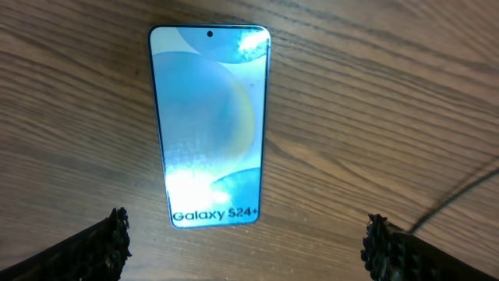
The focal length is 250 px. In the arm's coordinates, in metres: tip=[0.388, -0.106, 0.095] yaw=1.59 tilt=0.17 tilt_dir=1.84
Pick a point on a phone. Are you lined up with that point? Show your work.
Phone: pixel (210, 58)
Going straight down, the gripper lands at: (227, 134)
Offset right in the image: about -0.009 m
Offset up in the image: about 0.051 m
Image right, in the arm's axes = (cos(yaw), sin(yaw)) = (cos(1.59), sin(1.59)) = (-0.019, 1.000)
Image up, in the arm's axes = (-sin(yaw), cos(yaw)) = (-1.000, -0.019)
Move = offset right * image right + offset up * image up = -0.009 * (-0.019, 1.000) + 0.051 * (-1.000, -0.019) = (-0.051, -0.010) m
New position = tip + move = (0.388, -0.106) + (-0.051, -0.010) = (0.337, -0.116) m
Distance to move = sqrt((-0.051)^2 + (-0.010)^2) = 0.052 m
Lined up (within 0.02 m)? 0.052 >= 0.02, so no
